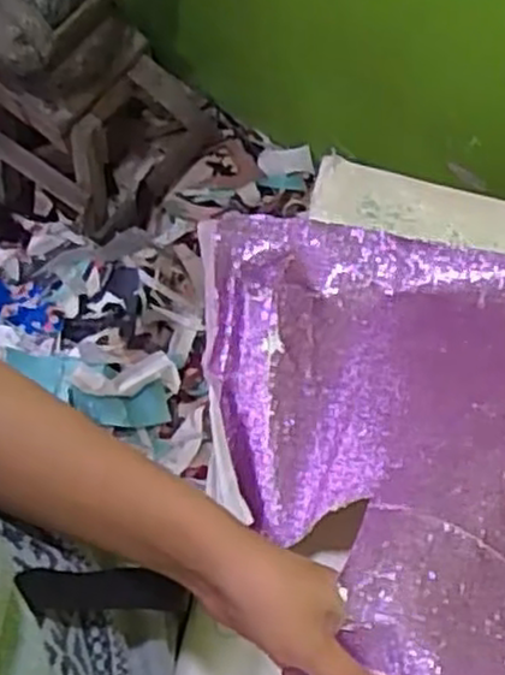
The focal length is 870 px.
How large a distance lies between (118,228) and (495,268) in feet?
3.27

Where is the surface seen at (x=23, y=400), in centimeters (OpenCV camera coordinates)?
(-11.6, 3.3, 45.6)

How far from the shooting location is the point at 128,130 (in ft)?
5.44

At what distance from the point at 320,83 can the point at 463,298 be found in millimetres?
847

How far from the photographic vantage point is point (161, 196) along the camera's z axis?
1.56 meters

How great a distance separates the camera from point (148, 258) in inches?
58.33

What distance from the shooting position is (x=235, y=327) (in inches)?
24.48

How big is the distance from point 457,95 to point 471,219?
59.6cm

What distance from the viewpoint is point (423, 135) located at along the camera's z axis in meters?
1.24

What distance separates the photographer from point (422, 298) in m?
0.61

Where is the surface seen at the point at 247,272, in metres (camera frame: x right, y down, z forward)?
(-0.003, -0.046, 0.630)

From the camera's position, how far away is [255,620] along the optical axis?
41.5cm

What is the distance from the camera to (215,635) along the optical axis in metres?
0.54

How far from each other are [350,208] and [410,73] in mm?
652

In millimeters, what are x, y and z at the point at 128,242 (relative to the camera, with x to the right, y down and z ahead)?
(-206, -158, 1495)

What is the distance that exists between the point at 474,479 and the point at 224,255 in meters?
0.26

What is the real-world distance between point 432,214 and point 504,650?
0.33m

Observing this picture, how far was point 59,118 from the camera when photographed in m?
1.24
